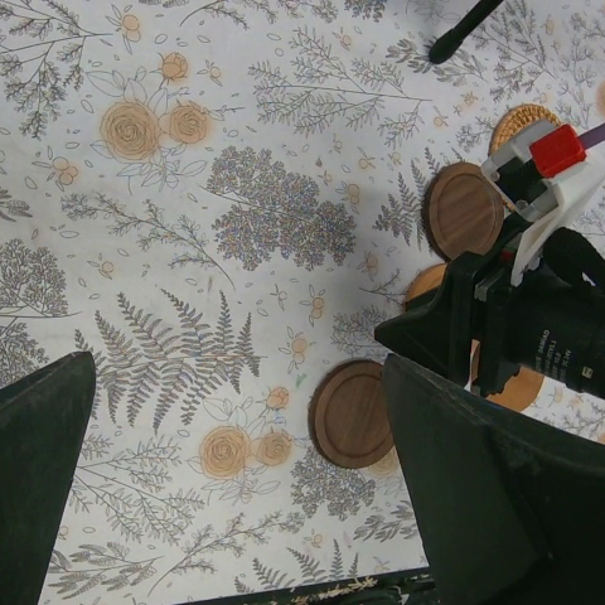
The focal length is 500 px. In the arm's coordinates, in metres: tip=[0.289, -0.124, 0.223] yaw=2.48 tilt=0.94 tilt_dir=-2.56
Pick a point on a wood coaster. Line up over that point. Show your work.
Wood coaster: at (349, 429)
Going straight down, the gripper lands at: (122, 331)
Gap right in the picture ≈ 0.182 m
Gap up in the picture ≈ -0.082 m
Picture right, in the arm's axes = (cos(yaw), sin(yaw)) = (cos(2.48), sin(2.48)) = (-0.789, 0.614)
Picture up, in the arm's axes = (-sin(yaw), cos(yaw)) = (-0.614, -0.789)
Move = gap right × picture right + gap up × picture up = 0.182 × (-0.789, 0.614) + (-0.082) × (-0.614, -0.789) = (-0.093, 0.176) m
New position = tip + move = (0.289, -0.124) + (-0.093, 0.176) = (0.196, 0.052) m
Distance to move = √((-0.093)² + 0.176²) = 0.199 m
Lined up already (within 0.02 m)? 0.199 ≥ 0.02, so no
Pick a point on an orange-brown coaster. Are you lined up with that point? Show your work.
Orange-brown coaster: at (521, 391)
Going straight down, the gripper lands at: (122, 331)
Gap right in the picture ≈ 0.373 m
Gap up in the picture ≈ -0.063 m
Picture right, in the arm's axes = (cos(yaw), sin(yaw)) = (cos(2.48), sin(2.48)) = (-0.789, 0.614)
Picture up, in the arm's axes = (-sin(yaw), cos(yaw)) = (-0.614, -0.789)
Move = gap right × picture right + gap up × picture up = 0.373 × (-0.789, 0.614) + (-0.063) × (-0.614, -0.789) = (-0.256, 0.279) m
New position = tip + move = (0.289, -0.124) + (-0.256, 0.279) = (0.033, 0.155) m
Distance to move = √((-0.256)² + 0.279²) = 0.379 m
Lined up (within 0.02 m)? 0.379 ≥ 0.02, so no
